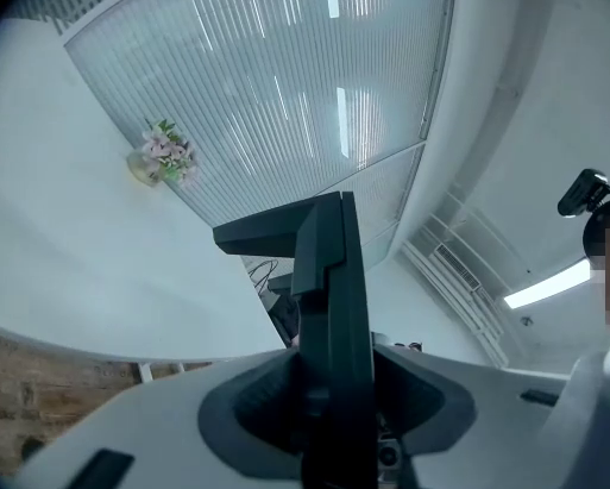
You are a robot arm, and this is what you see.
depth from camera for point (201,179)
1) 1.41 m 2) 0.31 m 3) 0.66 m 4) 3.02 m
3

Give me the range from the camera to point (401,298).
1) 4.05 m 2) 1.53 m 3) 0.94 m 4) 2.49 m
4

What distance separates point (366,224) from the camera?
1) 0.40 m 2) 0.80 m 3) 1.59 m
3

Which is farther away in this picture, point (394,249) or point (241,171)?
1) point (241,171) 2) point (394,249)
2

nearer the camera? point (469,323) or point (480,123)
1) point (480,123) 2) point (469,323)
1

